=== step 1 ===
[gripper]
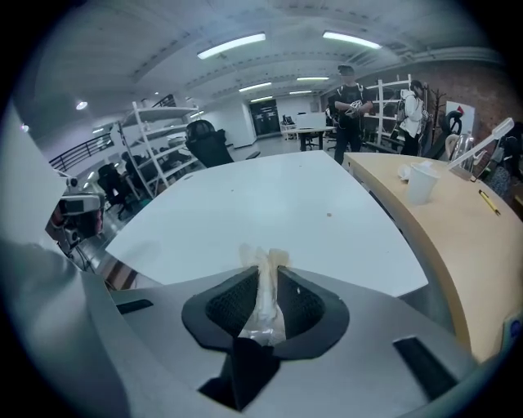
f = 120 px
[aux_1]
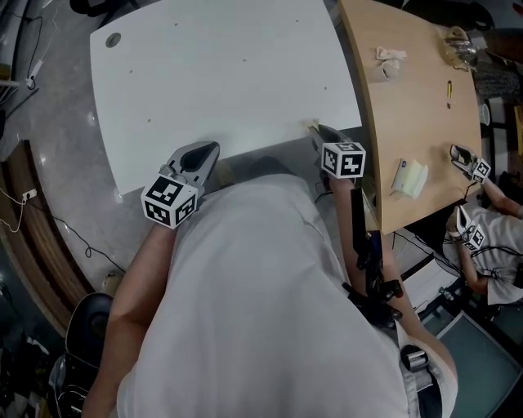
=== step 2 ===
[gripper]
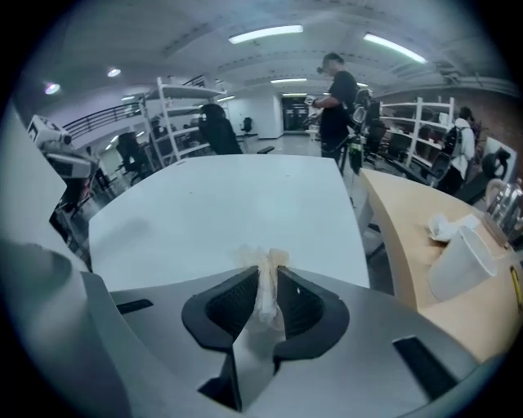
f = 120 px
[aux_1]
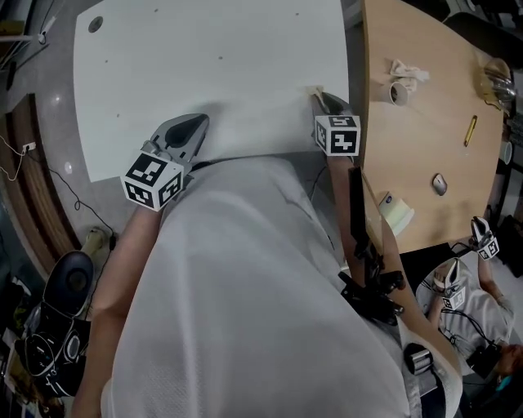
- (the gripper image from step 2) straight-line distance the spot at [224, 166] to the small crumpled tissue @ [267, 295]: 15.7 inches
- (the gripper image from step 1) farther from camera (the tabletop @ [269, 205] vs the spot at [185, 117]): the spot at [185, 117]
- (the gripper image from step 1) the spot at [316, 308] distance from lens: 2.2 inches
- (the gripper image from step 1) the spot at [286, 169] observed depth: 15.6 inches
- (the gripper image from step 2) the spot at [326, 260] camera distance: 4.7 inches
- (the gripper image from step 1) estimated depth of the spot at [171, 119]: 90.6 inches
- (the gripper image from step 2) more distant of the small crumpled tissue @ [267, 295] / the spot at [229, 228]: the spot at [229, 228]
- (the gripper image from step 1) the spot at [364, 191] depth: 8.9 inches
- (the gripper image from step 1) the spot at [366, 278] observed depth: 4.2 inches
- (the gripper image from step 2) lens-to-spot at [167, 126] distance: 56.5 inches
